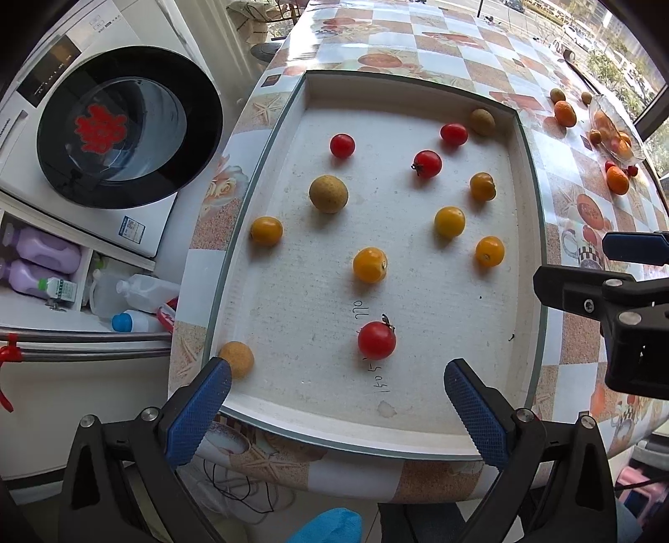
Q1. Check this for me: is the red tomato near (377, 340) wider than 0.048 meters?
A1. No.

Q2. what move in the camera's directions, left/right, up/down and forward/back, gets the white tray near (293, 300) to where the red tomato near (377, 340) is? In meters, please.
A2. Right 0.053 meters, down 0.021 meters and back 0.028 meters.

